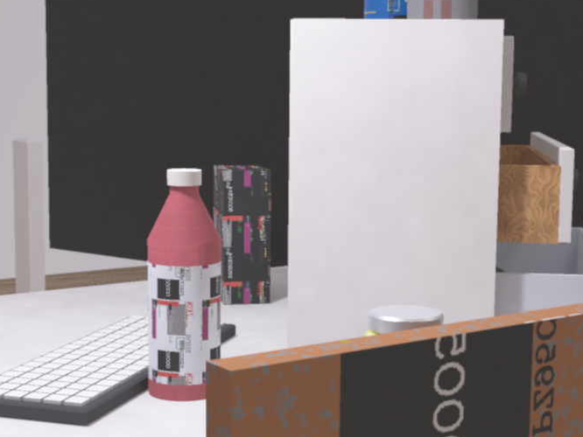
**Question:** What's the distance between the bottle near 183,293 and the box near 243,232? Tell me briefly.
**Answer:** approx 45 centimeters

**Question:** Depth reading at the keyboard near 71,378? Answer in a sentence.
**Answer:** It's about 101 centimeters away.

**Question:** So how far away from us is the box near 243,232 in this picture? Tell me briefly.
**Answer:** 144 centimeters, roughly.

